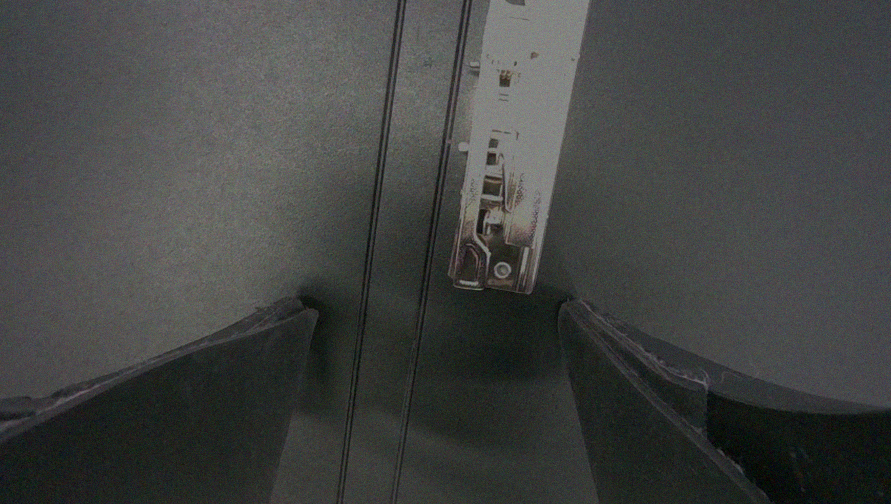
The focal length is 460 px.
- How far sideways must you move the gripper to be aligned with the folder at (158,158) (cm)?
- left by 9.1 centimeters
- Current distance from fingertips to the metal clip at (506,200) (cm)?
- around 4.2 centimeters
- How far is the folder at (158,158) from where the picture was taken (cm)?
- around 14.9 centimeters
